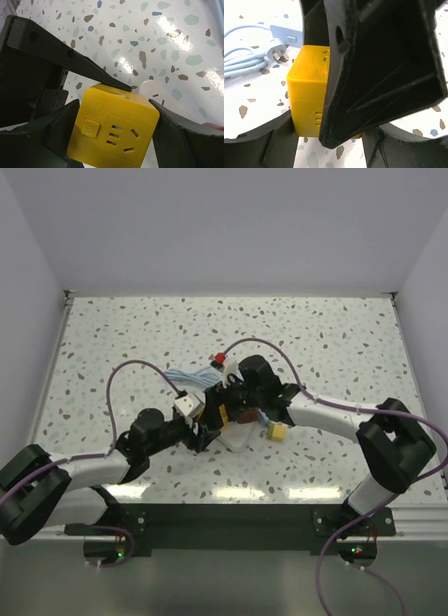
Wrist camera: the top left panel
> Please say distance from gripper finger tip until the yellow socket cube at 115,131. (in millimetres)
The gap is 55 mm.
